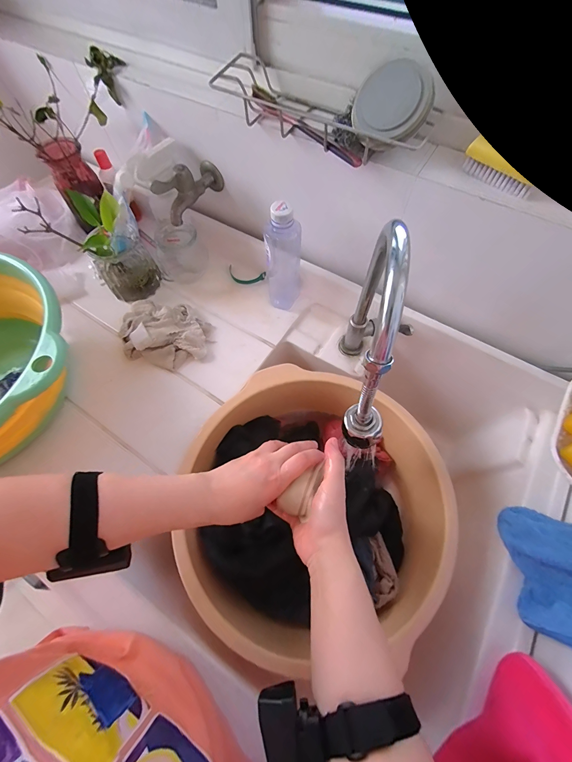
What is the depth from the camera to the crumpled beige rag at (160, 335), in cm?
53.0
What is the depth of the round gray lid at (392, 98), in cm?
32.9
